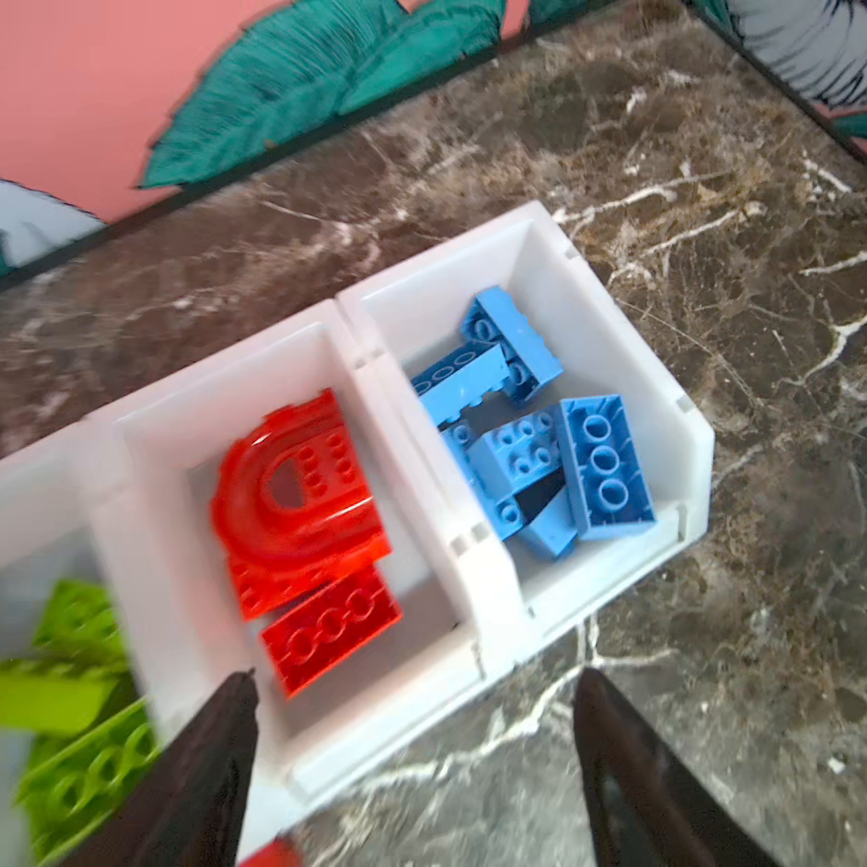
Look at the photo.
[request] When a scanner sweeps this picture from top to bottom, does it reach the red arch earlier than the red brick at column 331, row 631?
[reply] yes
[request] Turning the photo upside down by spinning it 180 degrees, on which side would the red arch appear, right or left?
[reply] right
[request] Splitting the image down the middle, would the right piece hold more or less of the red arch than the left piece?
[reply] less
